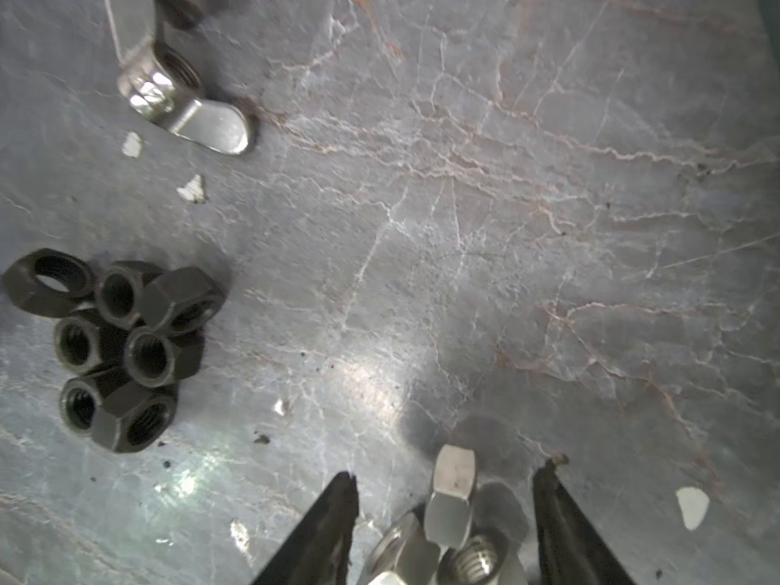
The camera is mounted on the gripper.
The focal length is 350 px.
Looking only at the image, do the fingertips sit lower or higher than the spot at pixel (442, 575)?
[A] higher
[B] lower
[A] higher
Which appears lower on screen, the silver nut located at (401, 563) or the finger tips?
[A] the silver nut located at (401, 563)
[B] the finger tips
[A] the silver nut located at (401, 563)
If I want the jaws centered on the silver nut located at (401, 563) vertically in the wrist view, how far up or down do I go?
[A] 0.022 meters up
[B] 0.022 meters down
[B] 0.022 meters down
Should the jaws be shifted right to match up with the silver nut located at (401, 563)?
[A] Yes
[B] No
[B] No
